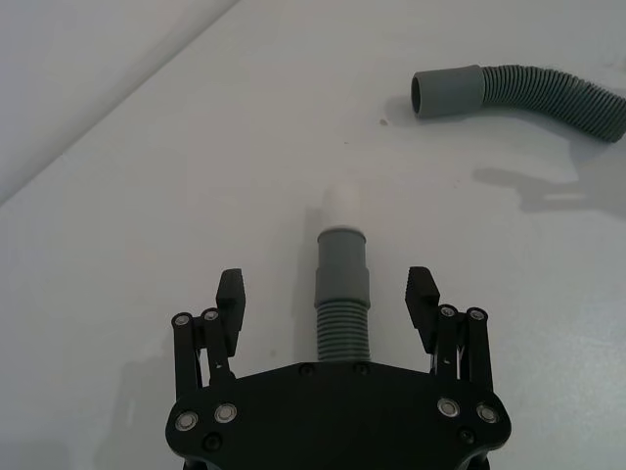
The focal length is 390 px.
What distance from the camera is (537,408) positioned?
16.9 centimetres

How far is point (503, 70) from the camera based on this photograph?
237 mm

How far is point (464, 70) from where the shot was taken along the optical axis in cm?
23.6

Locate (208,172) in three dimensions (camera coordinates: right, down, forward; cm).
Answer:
(-6.6, -4.0, 24.4)

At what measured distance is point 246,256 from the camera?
0.710 ft

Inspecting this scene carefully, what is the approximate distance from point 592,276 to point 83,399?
261mm

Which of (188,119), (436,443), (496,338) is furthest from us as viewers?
(188,119)

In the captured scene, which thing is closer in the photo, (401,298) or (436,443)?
(436,443)

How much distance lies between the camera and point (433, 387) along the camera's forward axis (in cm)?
9.9

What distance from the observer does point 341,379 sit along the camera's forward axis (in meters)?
0.101

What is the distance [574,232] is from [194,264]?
0.695 ft

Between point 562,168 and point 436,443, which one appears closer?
point 436,443

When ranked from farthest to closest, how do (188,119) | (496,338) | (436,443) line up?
(188,119) → (496,338) → (436,443)

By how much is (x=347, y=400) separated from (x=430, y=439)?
21mm

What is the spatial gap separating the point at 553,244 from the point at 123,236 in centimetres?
24.2

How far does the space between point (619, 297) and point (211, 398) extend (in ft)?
0.668

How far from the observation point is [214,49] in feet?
0.985

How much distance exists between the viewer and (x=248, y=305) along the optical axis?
0.204 m

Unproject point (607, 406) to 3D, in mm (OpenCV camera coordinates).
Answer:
(131, 75, 168)

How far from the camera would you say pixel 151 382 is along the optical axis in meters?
0.185

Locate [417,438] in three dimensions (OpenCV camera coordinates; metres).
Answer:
(0.024, 0.045, 0.086)

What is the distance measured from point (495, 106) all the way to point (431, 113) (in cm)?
4.8
